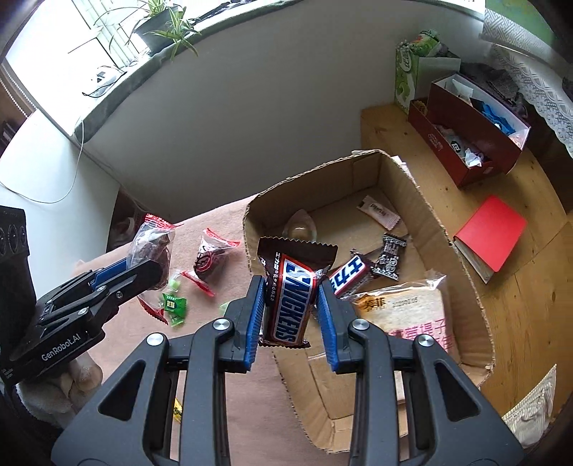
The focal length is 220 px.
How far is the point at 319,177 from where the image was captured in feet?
0.761

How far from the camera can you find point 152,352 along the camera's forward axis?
5.8 cm

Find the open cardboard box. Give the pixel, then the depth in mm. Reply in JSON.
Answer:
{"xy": [427, 233], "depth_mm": 187}

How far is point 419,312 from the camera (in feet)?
0.499

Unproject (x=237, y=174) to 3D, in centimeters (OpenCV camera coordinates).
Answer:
(-19.9, -20.9, 85.5)

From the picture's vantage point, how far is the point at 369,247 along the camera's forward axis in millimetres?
231

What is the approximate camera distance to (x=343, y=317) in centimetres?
8.6

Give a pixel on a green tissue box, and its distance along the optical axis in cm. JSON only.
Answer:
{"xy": [406, 75], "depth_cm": 50.0}

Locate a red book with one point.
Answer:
(491, 233)

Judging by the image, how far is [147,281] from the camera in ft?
0.435

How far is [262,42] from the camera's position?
42.5 centimetres

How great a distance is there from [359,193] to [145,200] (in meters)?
0.925

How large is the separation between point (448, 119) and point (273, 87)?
52.5 centimetres

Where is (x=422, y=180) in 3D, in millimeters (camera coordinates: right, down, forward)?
(370, -127, 518)

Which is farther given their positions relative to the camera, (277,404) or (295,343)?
(277,404)

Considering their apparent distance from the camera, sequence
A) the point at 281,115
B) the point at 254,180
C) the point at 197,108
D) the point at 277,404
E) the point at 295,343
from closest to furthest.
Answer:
1. the point at 295,343
2. the point at 277,404
3. the point at 197,108
4. the point at 281,115
5. the point at 254,180

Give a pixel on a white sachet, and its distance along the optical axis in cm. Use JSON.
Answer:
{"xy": [379, 212], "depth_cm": 24.1}

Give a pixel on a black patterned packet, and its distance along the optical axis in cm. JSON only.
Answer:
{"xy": [392, 256], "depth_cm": 21.1}

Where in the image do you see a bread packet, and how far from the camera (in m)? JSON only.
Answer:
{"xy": [404, 308], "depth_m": 0.159}

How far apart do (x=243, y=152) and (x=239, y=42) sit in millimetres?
411

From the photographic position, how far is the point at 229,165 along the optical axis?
31.54 inches

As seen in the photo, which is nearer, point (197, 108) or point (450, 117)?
point (450, 117)

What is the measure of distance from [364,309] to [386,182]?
147 mm
